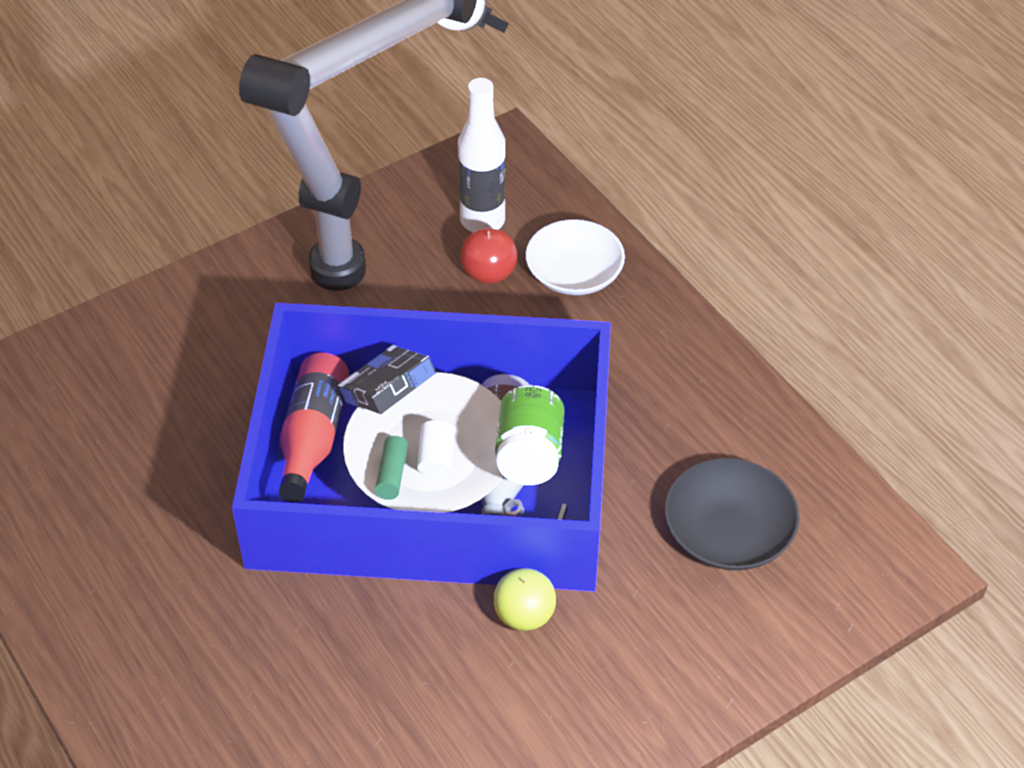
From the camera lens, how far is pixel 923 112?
11.820 ft

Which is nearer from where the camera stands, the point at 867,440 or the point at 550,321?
the point at 550,321

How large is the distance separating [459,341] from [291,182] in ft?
4.638

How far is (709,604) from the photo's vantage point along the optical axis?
2.012 metres

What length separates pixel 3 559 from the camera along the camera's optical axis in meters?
2.048

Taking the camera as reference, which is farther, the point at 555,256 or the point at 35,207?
the point at 35,207

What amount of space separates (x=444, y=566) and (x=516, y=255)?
0.478 metres

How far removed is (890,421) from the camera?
122.17 inches

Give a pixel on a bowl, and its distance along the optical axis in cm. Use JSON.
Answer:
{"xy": [732, 514], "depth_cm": 208.5}

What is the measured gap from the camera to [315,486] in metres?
2.110

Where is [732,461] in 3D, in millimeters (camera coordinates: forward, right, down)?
(2088, 257, 90)

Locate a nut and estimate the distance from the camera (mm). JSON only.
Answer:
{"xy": [512, 504], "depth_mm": 2040}

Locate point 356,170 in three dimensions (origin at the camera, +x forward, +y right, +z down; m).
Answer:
(3.493, -0.304, -0.417)

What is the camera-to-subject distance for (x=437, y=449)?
2.025 meters

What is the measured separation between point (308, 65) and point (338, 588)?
1.926 feet

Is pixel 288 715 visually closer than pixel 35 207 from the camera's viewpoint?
Yes

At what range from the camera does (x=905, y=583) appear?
2030mm

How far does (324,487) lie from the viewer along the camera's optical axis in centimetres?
210.9

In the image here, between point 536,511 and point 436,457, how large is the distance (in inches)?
5.83
